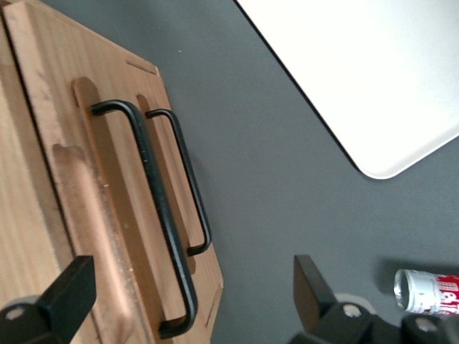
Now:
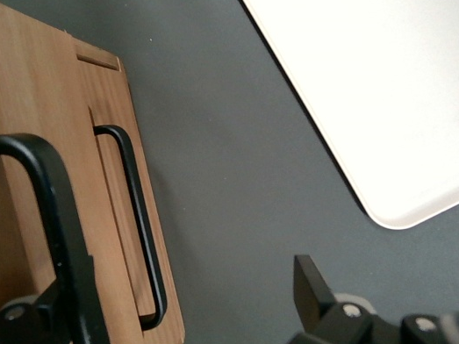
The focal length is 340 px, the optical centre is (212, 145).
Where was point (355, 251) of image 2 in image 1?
[353, 200]
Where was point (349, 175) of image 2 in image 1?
[341, 140]
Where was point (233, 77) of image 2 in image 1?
[244, 73]
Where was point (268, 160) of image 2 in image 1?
[277, 134]
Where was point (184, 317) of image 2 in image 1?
[221, 268]
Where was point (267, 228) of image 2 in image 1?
[281, 189]
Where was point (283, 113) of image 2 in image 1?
[285, 97]
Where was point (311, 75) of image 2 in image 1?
[304, 65]
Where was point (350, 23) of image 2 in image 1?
[330, 24]
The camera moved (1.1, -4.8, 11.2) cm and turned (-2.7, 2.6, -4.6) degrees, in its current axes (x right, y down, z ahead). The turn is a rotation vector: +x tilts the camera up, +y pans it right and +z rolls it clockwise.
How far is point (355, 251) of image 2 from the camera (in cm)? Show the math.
In image 1: (353, 200)
Lens distortion: small
Without the rotation = (353, 200) rotated by (2.7, -2.6, 4.6) degrees = (330, 193)
Parallax in y = 193 − 251 = -58 px
Pixels from centre = 193 − 145 = 48 px
Depth = (focal length × move down − pixels from centre × move ahead) ÷ parallax = (340 × (-4.8) − 48 × 11.2) ÷ (-58) = (-1632 − 537.6) ÷ (-58) = -2169.6 ÷ (-58) = 37.4 cm
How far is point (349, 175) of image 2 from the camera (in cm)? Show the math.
In image 1: (341, 140)
Lens distortion: small
Without the rotation = (341, 140) rotated by (2.7, -2.6, 4.6) degrees = (324, 134)
Parallax in y = 134 − 175 = -41 px
Pixels from centre = 134 − 145 = -11 px
Depth = (focal length × move down − pixels from centre × move ahead) ÷ parallax = (340 × (-4.8) − (-11) × 11.2) ÷ (-41) = (-1632 − (-123.2)) ÷ (-41) = -1508.8 ÷ (-41) = 36.8 cm
